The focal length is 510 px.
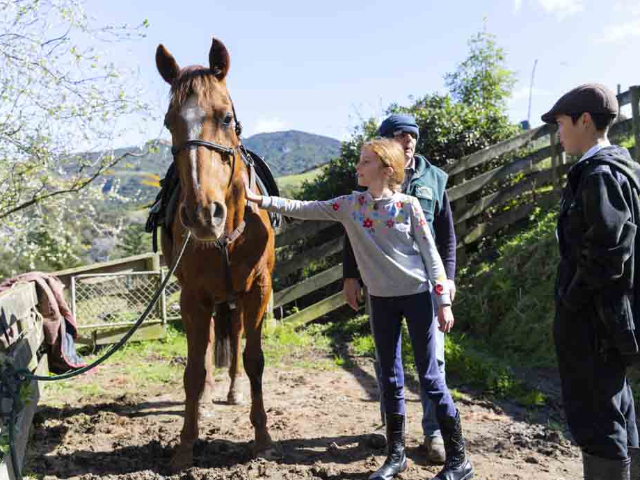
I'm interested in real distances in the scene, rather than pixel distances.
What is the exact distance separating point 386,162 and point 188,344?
1.84 meters

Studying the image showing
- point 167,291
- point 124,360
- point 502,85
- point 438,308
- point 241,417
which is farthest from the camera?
point 502,85

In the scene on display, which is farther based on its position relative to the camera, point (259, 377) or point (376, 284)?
point (259, 377)

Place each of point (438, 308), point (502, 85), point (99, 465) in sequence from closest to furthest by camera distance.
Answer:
1. point (438, 308)
2. point (99, 465)
3. point (502, 85)

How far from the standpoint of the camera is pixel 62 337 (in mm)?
4768

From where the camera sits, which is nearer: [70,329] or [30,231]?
[70,329]

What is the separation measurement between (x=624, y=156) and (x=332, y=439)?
2668mm

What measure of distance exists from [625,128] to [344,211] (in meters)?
6.20

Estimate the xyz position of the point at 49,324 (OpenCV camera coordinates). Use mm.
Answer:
(-2440, 764, 4640)

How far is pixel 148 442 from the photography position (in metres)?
3.67

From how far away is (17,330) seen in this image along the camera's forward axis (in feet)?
12.6

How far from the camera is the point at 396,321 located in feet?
9.29

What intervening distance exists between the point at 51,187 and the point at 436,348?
7231 millimetres

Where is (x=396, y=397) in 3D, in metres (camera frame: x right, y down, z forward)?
(0.43, 0.90, 2.89)

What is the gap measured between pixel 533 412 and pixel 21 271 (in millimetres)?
16237

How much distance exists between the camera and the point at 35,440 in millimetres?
3765

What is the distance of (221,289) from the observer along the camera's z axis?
3414 mm

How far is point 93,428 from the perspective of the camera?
401 cm

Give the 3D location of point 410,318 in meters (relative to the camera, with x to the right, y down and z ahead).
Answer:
(0.49, 0.43, 2.74)

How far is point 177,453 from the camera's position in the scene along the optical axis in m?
3.25

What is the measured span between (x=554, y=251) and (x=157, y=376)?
16.1ft

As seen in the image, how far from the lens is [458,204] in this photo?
7791mm

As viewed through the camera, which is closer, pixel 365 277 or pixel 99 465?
pixel 365 277
